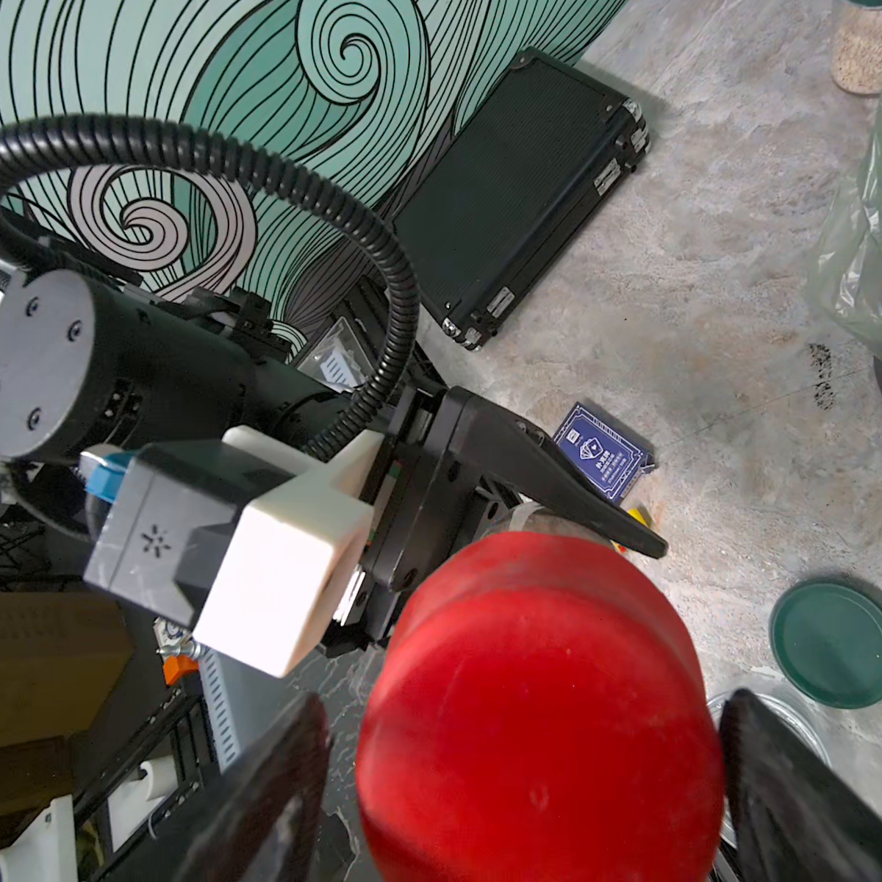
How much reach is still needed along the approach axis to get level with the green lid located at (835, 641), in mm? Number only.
199

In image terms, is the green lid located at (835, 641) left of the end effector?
No

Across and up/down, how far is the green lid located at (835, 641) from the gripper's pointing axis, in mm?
232 right, 197 down

